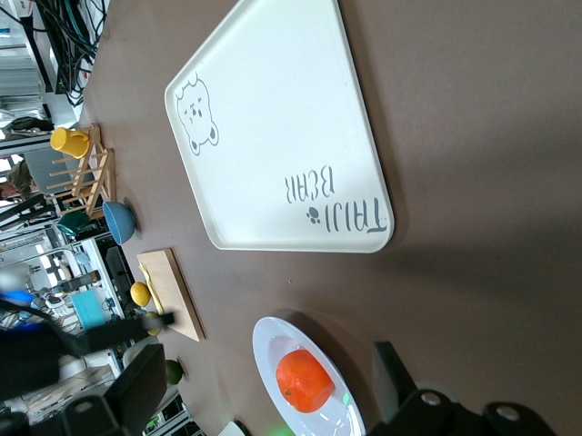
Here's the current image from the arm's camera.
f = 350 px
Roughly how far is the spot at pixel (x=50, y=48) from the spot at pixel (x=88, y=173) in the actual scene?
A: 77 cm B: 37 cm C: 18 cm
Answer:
B
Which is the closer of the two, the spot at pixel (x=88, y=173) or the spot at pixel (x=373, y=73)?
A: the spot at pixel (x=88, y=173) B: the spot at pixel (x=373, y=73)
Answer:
B
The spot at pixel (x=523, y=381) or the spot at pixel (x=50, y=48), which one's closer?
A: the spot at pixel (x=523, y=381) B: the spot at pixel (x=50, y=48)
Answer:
A
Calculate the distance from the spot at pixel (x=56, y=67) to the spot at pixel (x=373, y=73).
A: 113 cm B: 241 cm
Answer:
A
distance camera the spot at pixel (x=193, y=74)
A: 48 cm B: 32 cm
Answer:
A
